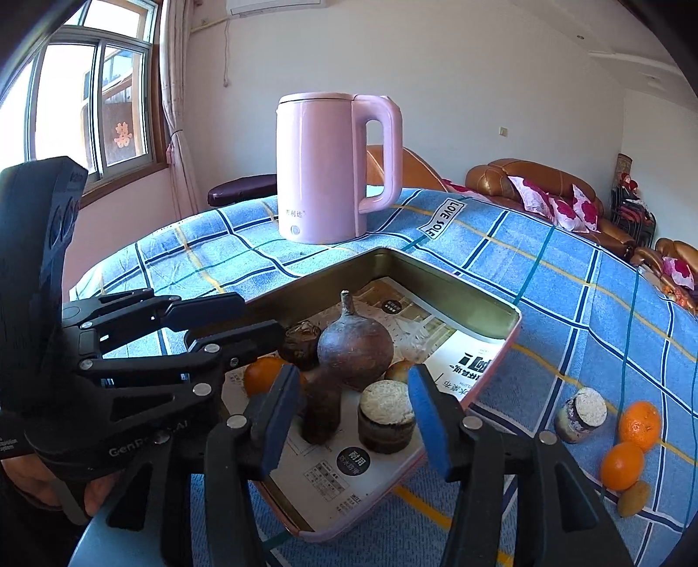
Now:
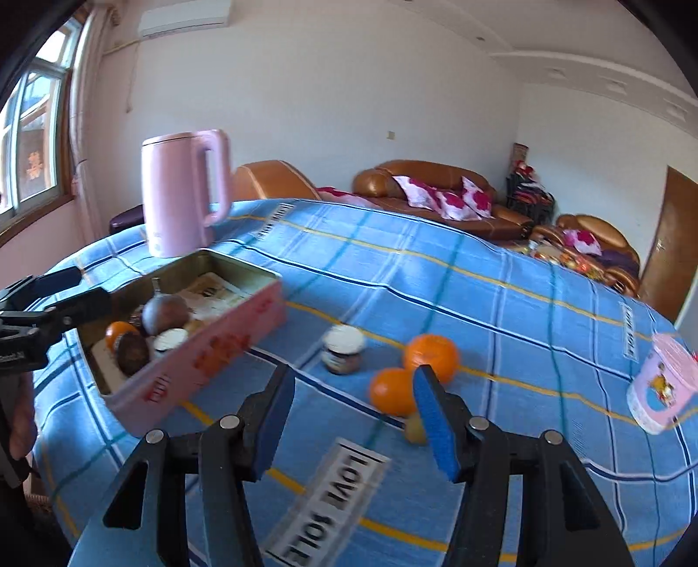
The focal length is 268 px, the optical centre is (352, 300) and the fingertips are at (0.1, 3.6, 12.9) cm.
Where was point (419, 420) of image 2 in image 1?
[635, 495]
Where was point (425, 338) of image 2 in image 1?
[642, 406]
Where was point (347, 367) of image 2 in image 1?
[583, 436]
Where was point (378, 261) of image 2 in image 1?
[572, 293]
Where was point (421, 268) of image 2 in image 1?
[610, 309]
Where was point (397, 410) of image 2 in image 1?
[622, 486]
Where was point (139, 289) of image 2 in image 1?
[293, 294]
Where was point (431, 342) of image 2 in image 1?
[648, 412]
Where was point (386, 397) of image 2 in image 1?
[619, 474]
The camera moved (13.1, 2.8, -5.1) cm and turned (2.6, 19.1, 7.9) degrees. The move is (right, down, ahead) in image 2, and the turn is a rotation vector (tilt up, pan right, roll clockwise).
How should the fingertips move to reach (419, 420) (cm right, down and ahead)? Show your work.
In image 1: (635, 495)
Lens distortion: too large to triangulate
Depth by eye ≈ 16.0 cm
Right of the camera ≈ 4.4 cm
Down from the camera ≈ 7.9 cm
Offset = (right, down, depth) - fingertips = (4.4, 7.9, 16.0) - (0.1, 3.6, 12.9) = (4.3, 4.3, 3.1) cm
Between the fingers? no
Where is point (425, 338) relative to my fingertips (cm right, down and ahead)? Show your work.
In image 1: (642, 406)
Lens distortion: too large to triangulate
Depth by eye ≈ 21.2 cm
Right of the camera ≈ 6.0 cm
Down from the camera ≈ 3.1 cm
Offset = (right, down, depth) - fingertips = (6.0, 3.1, 21.2) - (0.1, 3.6, 12.9) = (5.9, -0.5, 8.3) cm
Between the fingers? no
